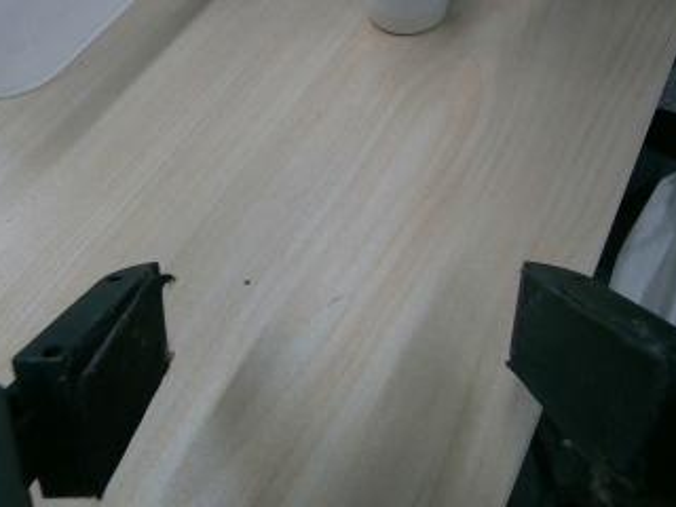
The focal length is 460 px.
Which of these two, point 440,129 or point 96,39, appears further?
point 96,39

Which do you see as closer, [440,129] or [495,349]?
[495,349]

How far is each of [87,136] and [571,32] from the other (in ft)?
0.613

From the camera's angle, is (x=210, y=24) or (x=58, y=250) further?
(x=210, y=24)

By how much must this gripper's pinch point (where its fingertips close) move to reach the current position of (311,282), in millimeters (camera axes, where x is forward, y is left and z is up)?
(23, 9, -1)

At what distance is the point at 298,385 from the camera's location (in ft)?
0.404

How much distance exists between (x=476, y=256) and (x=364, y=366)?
0.153 feet

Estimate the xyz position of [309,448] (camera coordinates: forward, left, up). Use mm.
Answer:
(116, 7, -50)

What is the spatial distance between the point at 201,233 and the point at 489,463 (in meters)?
0.104

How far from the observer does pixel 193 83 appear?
0.178 metres

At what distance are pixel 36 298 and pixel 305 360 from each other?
0.088 m

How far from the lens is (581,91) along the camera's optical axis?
0.539ft

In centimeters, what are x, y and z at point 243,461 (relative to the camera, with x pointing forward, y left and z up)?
(11.5, 2.4, -5.3)

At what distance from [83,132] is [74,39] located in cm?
5.9

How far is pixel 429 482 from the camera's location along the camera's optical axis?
112 mm

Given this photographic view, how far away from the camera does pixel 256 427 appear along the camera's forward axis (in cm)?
11.8

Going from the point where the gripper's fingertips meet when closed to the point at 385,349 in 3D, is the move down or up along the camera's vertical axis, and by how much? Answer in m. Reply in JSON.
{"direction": "down", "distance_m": 0.019}

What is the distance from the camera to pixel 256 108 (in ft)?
0.556

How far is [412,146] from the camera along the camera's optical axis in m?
0.158

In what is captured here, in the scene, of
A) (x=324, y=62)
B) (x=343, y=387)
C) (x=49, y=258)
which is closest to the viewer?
(x=343, y=387)

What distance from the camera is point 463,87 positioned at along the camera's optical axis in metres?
0.168

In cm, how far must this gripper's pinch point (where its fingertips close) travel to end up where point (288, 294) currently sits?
2.7

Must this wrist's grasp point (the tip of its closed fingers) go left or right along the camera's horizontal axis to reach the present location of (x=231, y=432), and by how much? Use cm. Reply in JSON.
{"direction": "left", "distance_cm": 2.9}

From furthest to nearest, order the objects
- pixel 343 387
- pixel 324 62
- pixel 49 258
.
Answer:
1. pixel 324 62
2. pixel 49 258
3. pixel 343 387

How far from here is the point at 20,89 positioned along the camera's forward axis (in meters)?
0.183

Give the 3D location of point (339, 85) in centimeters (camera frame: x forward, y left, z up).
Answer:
(17.2, 0.0, 6.3)

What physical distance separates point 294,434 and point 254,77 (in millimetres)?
132
